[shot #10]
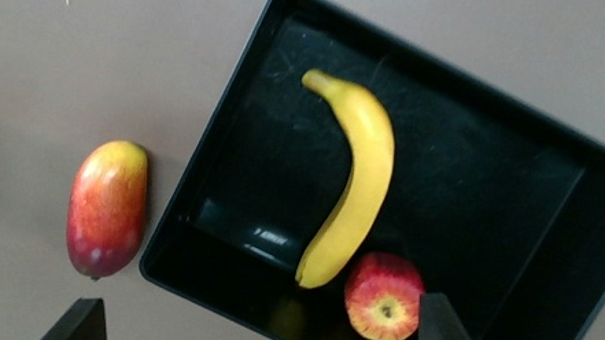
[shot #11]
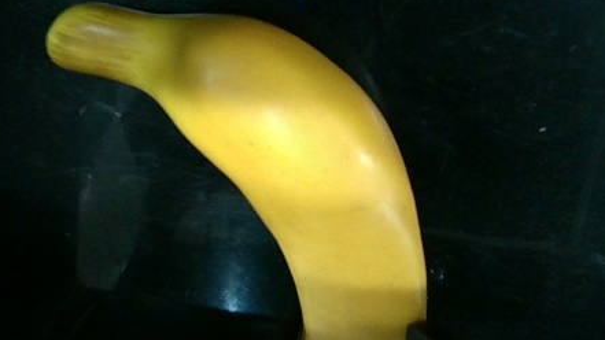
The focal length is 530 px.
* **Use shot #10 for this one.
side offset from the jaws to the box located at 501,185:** 19.2 centimeters to the right
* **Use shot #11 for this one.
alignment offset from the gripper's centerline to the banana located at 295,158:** 1.0 centimeters to the right / 5.6 centimeters up
